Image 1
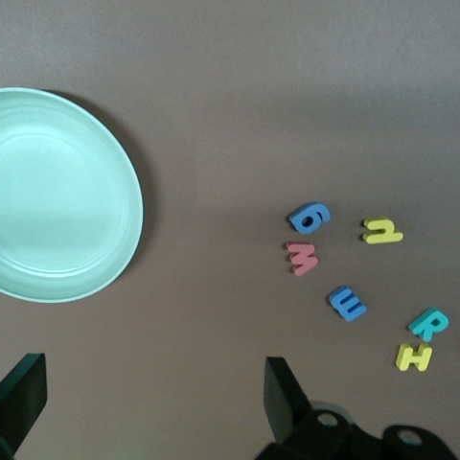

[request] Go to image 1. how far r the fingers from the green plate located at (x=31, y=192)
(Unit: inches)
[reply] 9.7 in
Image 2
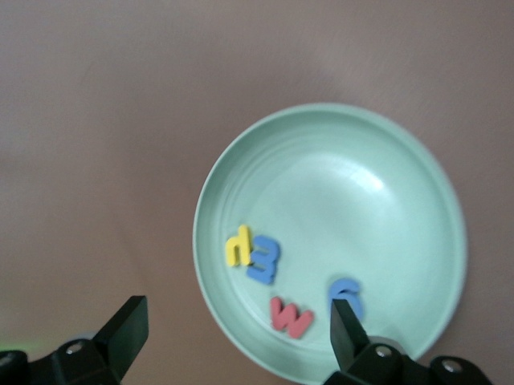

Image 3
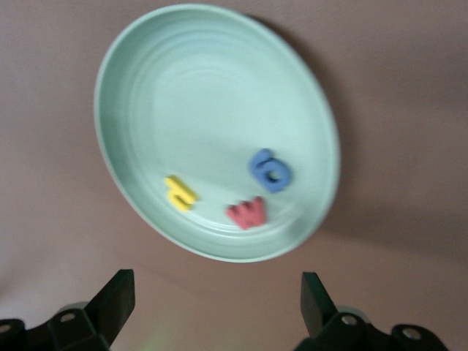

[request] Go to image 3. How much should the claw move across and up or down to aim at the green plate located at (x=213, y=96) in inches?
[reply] left by 0.3 in and up by 4.7 in
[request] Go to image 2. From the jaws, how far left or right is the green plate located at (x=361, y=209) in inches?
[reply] right by 3.4 in
